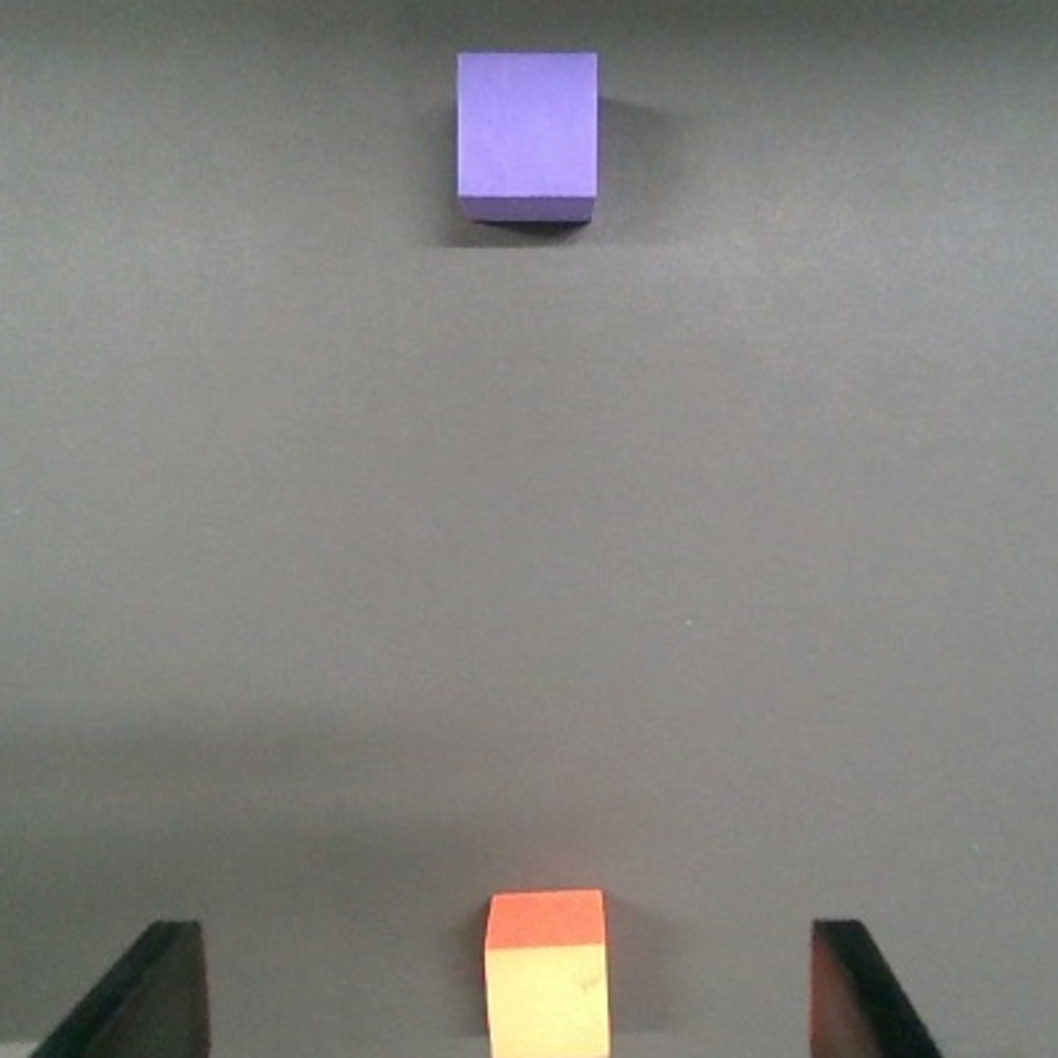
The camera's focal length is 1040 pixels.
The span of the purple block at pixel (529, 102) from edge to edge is six centimetres.
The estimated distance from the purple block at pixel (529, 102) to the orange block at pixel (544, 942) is forty centimetres.
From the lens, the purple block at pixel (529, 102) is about forty-four centimetres away.
